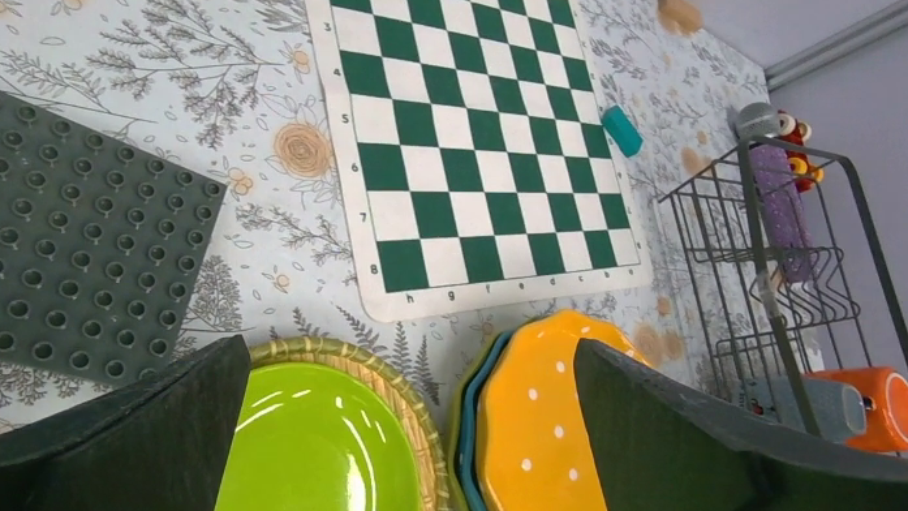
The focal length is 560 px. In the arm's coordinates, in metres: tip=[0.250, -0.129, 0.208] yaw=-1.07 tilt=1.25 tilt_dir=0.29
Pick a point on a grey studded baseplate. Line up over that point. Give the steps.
Grey studded baseplate: pixel (34, 271)
Where the gripper would land: (215, 408)
Gap right in the image ≈ -0.096 m
Gap up in the image ≈ 0.058 m
Image right, in the arm's axes = (cos(yaw), sin(yaw)) = (cos(-1.07), sin(-1.07)) = (0.480, -0.877)
Image up, in the arm's axes = (-sin(yaw), cos(yaw)) = (0.877, 0.480)
Move = gap right * image right + gap up * image up = -0.096 * (0.480, -0.877) + 0.058 * (0.877, 0.480) = (0.005, 0.112) m
New position = tip + move = (0.250, -0.129) + (0.005, 0.112) = (0.255, -0.017) m
Distance to move = sqrt(0.005^2 + 0.112^2) = 0.112 m
Lined up before the move (within 0.02 m)? 0.112 >= 0.02, so no
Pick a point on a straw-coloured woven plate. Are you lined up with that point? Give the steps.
Straw-coloured woven plate: pixel (326, 352)
Where the gripper would land: (215, 408)
Gap right in the image ≈ 0.053 m
Gap up in the image ≈ 0.034 m
Image right, in the arm's axes = (cos(yaw), sin(yaw)) = (cos(-1.07), sin(-1.07)) = (0.480, -0.877)
Image up, in the arm's axes = (-sin(yaw), cos(yaw)) = (0.877, 0.480)
Move = gap right * image right + gap up * image up = 0.053 * (0.480, -0.877) + 0.034 * (0.877, 0.480) = (0.055, -0.030) m
New position = tip + move = (0.250, -0.129) + (0.055, -0.030) = (0.305, -0.159) m
Distance to move = sqrt(0.055^2 + (-0.030)^2) = 0.063 m
Lined up (within 0.02 m)? 0.063 >= 0.02, so no
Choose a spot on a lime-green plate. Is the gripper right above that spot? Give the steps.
Lime-green plate: pixel (318, 497)
Where the gripper would land: (215, 408)
Gap right in the image ≈ 0.058 m
Gap up in the image ≈ -0.046 m
Image right, in the arm's axes = (cos(yaw), sin(yaw)) = (cos(-1.07), sin(-1.07)) = (0.480, -0.877)
Image up, in the arm's axes = (-sin(yaw), cos(yaw)) = (0.877, 0.480)
Move = gap right * image right + gap up * image up = 0.058 * (0.480, -0.877) + (-0.046) * (0.877, 0.480) = (-0.013, -0.073) m
New position = tip + move = (0.250, -0.129) + (-0.013, -0.073) = (0.237, -0.202) m
Distance to move = sqrt((-0.013)^2 + (-0.073)^2) = 0.074 m
Lined up (within 0.02 m)? 0.074 >= 0.02, so no
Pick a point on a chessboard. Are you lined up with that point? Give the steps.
Chessboard: pixel (487, 190)
Where the gripper would land: (215, 408)
Gap right in the image ≈ 0.196 m
Gap up in the image ≈ 0.187 m
Image right, in the arm's axes = (cos(yaw), sin(yaw)) = (cos(-1.07), sin(-1.07)) = (0.480, -0.877)
Image up, in the arm's axes = (-sin(yaw), cos(yaw)) = (0.877, 0.480)
Move = gap right * image right + gap up * image up = 0.196 * (0.480, -0.877) + 0.187 * (0.877, 0.480) = (0.258, -0.082) m
New position = tip + move = (0.250, -0.129) + (0.258, -0.082) = (0.508, -0.211) m
Distance to move = sqrt(0.258^2 + (-0.082)^2) = 0.271 m
Lined up (within 0.02 m)? 0.271 >= 0.02, so no
